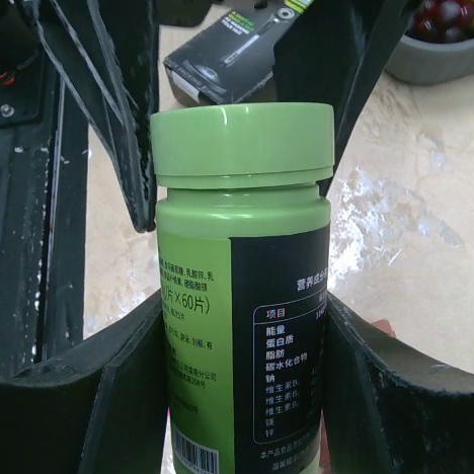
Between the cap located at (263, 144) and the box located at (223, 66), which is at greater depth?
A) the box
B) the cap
A
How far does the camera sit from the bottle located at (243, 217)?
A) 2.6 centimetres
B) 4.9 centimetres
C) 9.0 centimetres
C
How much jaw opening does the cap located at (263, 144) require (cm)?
1.7 centimetres
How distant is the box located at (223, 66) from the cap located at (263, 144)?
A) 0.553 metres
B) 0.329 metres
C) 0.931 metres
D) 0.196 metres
B
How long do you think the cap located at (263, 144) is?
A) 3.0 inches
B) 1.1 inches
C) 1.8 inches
C
